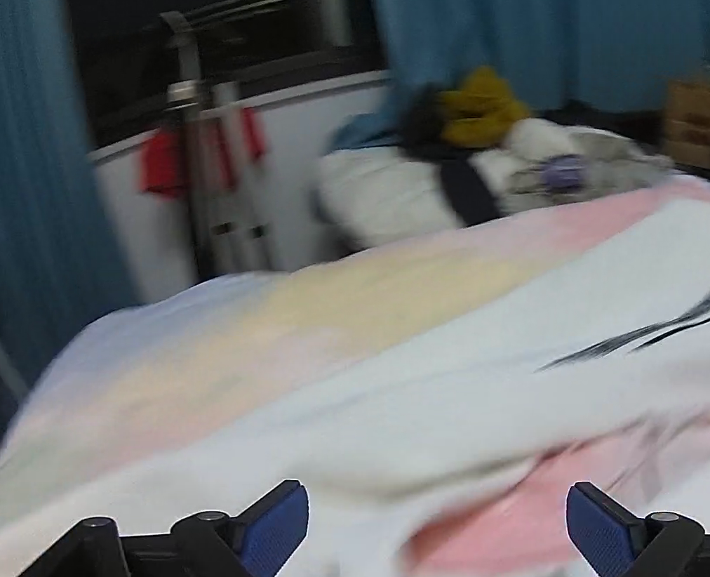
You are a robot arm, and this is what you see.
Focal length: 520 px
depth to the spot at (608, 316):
0.385 metres
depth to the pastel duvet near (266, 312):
0.509 metres
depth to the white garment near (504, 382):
0.302 metres
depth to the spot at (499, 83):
1.302 metres
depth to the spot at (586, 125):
1.274 metres
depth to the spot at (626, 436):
0.255 metres
